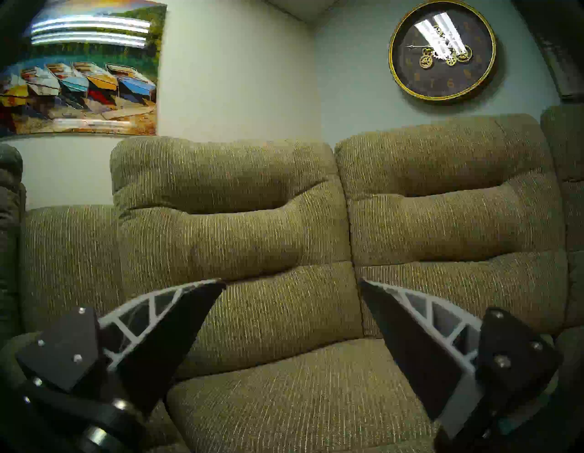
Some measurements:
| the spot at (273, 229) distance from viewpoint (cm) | 61 |
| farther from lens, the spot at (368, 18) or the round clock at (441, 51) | spot at (368, 18) |
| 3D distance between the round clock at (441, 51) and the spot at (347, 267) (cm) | 120 |
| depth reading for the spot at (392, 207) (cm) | 64 |
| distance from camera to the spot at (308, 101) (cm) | 158 |
